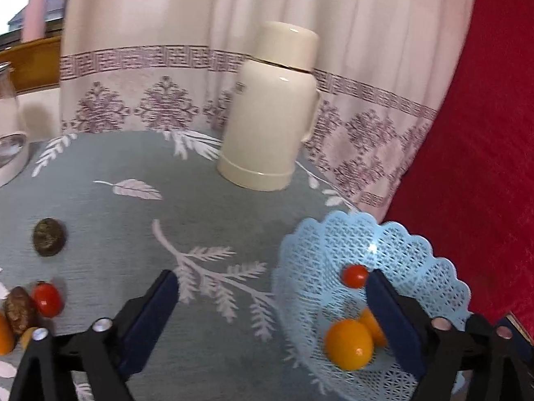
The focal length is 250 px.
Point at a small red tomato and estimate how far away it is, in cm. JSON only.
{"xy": [355, 276], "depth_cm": 24.3}
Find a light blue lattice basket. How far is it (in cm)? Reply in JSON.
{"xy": [415, 264], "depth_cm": 25.7}
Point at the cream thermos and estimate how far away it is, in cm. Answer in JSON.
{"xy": [272, 108], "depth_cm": 32.0}
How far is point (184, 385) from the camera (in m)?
0.14
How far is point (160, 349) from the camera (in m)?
0.16
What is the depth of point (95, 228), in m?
0.23
